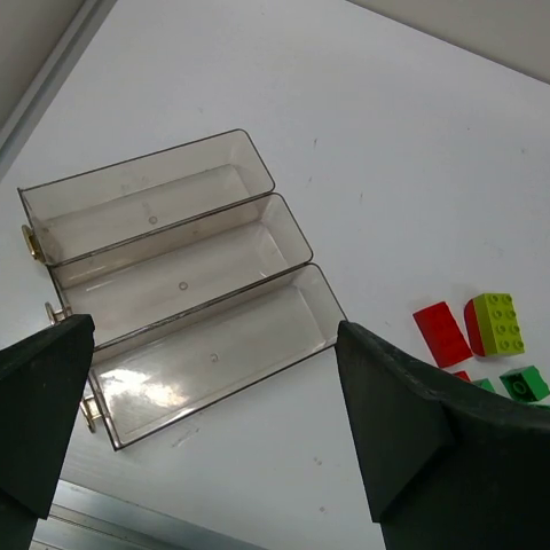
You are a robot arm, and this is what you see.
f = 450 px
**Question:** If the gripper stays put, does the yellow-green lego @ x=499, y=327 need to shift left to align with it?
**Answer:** Yes.

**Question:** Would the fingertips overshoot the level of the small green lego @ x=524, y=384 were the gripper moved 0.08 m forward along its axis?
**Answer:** No.

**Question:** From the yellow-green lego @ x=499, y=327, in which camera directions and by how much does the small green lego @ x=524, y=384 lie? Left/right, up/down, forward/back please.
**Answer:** Right: 0.027 m, then down: 0.059 m, then forward: 0.001 m.

